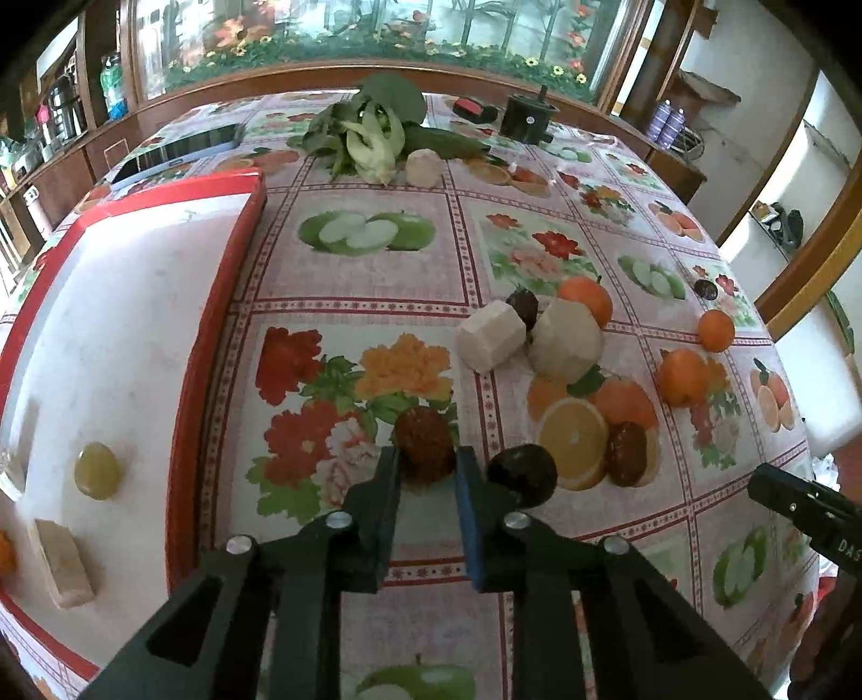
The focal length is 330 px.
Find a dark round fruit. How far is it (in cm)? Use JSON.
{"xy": [521, 475], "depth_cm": 11.8}
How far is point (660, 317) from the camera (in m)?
0.21
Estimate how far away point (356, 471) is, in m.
0.12
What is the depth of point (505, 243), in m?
0.21
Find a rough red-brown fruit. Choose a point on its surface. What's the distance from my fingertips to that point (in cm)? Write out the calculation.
Where the fingertips would meet: at (425, 457), depth ≈ 13.1 cm
Rough red-brown fruit: at (423, 443), depth ≈ 11.9 cm
Ahead = object depth − fingertip depth = 11.9 − 13.1 = -1.2 cm
Right of the fingertips ≈ -0.1 cm
Down from the fingertips ≈ -0.8 cm
Distance = √(ahead² + right² + down²) = √((-1.2)² + (-0.1)² + (-0.8)²) = 1.4 cm
